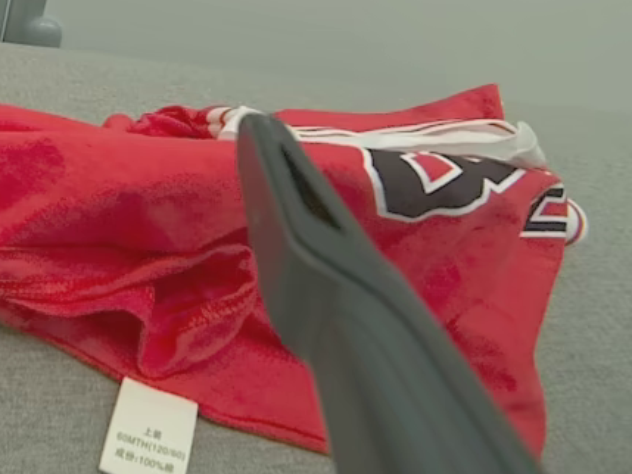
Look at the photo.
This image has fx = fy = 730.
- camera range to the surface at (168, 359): 25 cm.
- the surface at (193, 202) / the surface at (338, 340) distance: 16 cm.
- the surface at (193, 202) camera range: 23 cm.
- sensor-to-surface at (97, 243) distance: 23 cm.
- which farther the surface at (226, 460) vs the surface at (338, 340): The surface at (226, 460).
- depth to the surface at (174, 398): 25 cm.
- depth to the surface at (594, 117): 67 cm.
